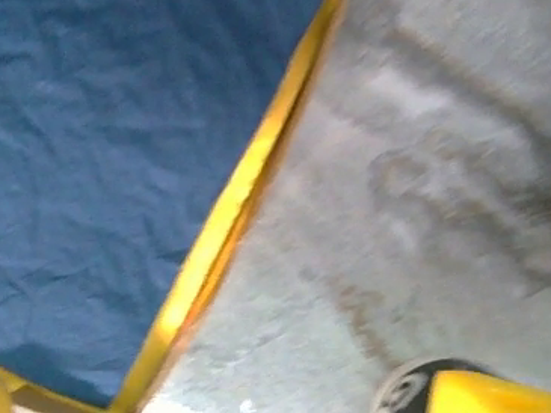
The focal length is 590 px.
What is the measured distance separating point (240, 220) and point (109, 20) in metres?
0.09

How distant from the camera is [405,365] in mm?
293

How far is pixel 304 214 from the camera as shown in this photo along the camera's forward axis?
0.899 feet

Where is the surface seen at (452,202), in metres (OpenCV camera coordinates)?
(0.081, -0.002, 0.285)

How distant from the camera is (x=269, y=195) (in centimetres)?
27.0

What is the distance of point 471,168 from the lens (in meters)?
0.28

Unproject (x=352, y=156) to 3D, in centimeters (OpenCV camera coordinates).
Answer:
(3.4, -2.3, 27.4)

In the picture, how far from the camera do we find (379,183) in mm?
278

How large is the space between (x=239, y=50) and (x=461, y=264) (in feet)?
0.50

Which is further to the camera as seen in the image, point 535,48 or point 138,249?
point 535,48

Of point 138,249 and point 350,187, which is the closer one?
point 138,249

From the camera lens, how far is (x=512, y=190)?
289mm

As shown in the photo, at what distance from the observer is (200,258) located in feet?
0.71

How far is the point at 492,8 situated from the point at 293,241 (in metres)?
0.14

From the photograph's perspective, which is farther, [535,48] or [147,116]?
[535,48]

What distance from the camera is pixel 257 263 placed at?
27.4cm

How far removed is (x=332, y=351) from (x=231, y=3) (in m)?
0.17

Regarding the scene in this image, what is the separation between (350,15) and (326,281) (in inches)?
4.75

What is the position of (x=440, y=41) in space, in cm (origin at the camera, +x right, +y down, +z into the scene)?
(7.4, -7.5, 27.4)

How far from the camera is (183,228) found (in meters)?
0.21
